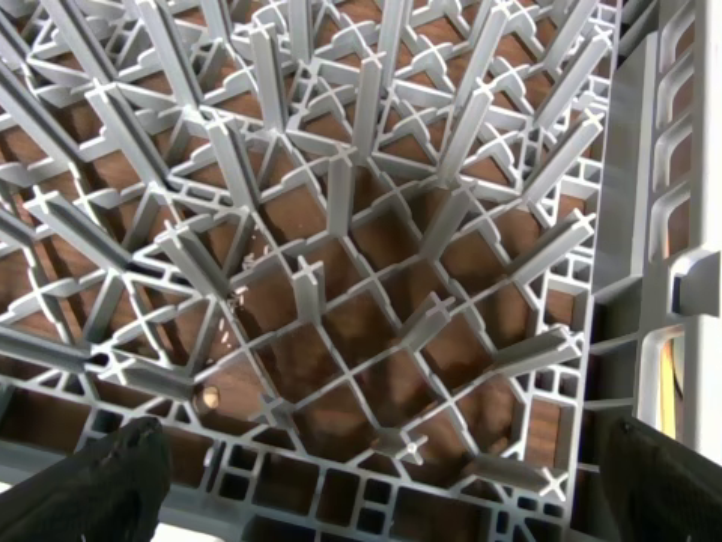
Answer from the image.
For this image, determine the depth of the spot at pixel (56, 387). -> Its depth is about 244mm.
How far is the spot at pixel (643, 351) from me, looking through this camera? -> 219mm.
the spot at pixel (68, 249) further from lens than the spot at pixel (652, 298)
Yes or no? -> Yes
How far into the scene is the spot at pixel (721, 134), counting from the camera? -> The depth is 214mm.
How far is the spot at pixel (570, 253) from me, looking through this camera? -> Depth: 283mm.
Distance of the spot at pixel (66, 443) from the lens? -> Somewhere near 246mm.
